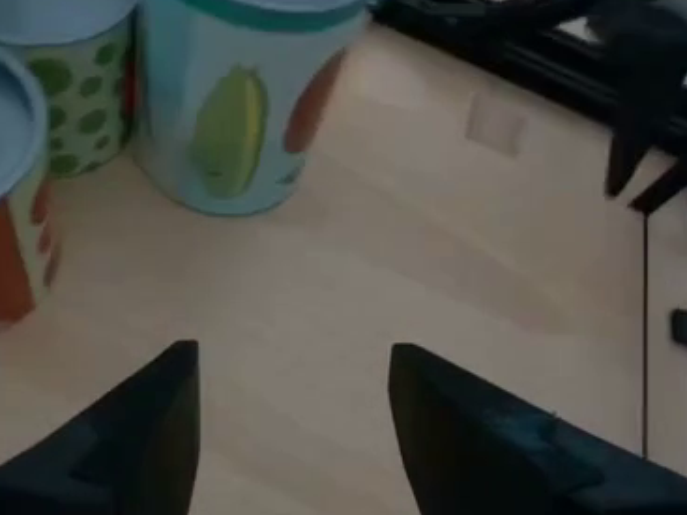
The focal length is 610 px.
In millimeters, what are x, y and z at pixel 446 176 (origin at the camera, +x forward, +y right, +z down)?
(273, 43, -35)

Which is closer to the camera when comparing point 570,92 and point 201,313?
point 201,313

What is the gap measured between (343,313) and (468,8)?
16.65 inches

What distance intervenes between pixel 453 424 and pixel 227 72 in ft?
0.375

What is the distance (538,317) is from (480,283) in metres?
0.026

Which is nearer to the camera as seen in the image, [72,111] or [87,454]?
[87,454]

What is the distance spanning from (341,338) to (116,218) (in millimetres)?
89

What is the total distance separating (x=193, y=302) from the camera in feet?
0.652

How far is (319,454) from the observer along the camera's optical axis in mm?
187

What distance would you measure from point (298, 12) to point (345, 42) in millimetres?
21

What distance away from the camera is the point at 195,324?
0.194 metres

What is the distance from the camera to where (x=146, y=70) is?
176mm

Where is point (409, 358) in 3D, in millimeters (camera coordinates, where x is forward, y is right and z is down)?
(100, 10, 16)

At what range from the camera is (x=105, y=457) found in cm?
6.0

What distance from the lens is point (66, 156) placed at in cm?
19.5

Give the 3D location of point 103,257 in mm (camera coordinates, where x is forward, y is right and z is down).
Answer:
(195, -81, 0)

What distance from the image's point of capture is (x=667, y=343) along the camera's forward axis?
0.227 metres

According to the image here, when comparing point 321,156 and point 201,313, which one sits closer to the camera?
point 201,313

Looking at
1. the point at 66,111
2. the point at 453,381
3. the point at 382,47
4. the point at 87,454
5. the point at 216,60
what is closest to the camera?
the point at 87,454

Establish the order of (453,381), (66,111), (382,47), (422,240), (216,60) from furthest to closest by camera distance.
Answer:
(382,47) → (422,240) → (66,111) → (216,60) → (453,381)

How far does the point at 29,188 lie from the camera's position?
138 mm

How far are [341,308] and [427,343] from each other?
3.4 cm

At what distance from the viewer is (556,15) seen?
0.528 m
